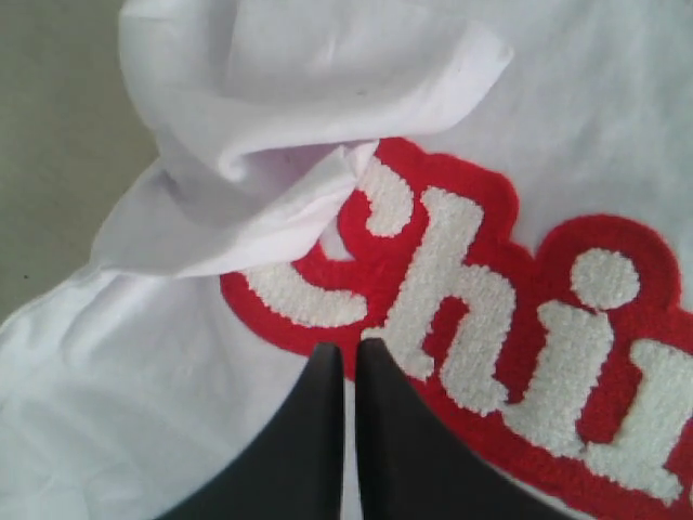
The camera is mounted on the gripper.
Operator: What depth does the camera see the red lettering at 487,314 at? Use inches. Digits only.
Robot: 6.5
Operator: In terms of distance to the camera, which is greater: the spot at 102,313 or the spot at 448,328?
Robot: spot at 102,313
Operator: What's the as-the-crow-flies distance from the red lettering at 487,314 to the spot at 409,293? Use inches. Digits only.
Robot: 1.0
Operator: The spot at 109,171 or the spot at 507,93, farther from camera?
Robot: spot at 109,171
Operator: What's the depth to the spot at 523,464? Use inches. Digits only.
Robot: 6.2
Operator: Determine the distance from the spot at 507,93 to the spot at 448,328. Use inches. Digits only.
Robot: 3.1
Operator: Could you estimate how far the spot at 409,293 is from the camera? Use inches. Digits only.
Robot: 6.9
